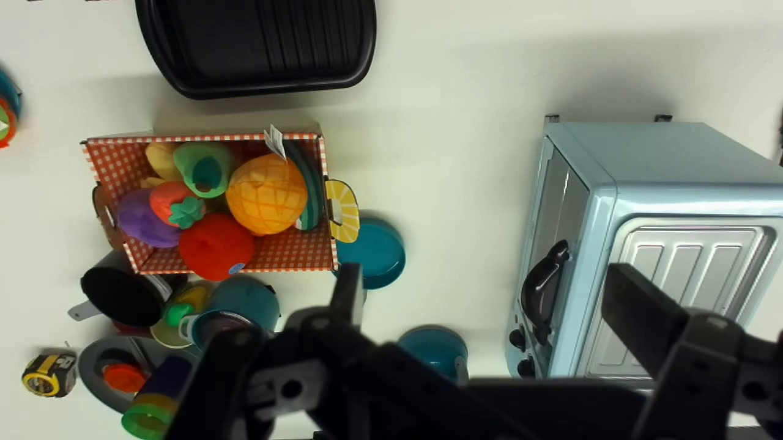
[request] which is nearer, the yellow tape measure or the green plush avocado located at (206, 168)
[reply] The green plush avocado
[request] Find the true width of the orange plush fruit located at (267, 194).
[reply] 8.7 centimetres
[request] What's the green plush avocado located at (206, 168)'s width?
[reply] 5.8 centimetres
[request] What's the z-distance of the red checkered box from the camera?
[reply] 53.2 centimetres
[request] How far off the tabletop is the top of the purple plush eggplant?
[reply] 12.4 centimetres
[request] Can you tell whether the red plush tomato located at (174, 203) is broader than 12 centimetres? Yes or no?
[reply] No
